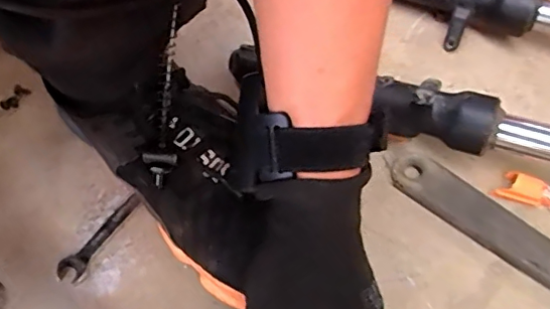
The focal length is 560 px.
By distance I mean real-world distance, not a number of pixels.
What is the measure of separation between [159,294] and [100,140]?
0.120 m

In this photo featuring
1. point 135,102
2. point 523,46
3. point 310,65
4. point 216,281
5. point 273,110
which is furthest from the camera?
point 523,46

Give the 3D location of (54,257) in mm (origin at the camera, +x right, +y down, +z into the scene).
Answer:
(-164, 77, 419)

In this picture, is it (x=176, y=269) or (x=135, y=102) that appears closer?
(x=135, y=102)

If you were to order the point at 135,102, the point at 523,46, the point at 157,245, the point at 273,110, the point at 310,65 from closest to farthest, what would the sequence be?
the point at 310,65, the point at 273,110, the point at 135,102, the point at 157,245, the point at 523,46

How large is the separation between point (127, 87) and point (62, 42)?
0.087 m

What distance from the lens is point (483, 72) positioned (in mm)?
484

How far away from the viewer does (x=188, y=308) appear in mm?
394

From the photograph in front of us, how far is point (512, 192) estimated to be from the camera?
0.420m

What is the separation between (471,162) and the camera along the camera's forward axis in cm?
44.0

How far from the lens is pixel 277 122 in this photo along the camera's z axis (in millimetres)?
271

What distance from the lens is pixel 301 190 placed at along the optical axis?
26.5 centimetres

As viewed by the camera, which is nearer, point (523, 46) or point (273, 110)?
point (273, 110)

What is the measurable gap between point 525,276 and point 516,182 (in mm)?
71

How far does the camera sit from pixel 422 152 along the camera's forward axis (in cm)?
43.7

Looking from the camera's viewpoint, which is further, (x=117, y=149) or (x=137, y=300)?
(x=137, y=300)

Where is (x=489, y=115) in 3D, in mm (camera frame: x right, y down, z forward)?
(151, -28, 394)

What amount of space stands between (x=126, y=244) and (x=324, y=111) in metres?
0.229

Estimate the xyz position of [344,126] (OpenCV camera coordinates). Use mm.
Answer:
(32, -13, 262)

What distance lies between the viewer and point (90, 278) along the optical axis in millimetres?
408

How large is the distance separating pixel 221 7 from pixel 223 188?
223mm

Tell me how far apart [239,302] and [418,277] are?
13.0 cm

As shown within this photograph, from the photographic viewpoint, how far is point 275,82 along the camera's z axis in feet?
0.887
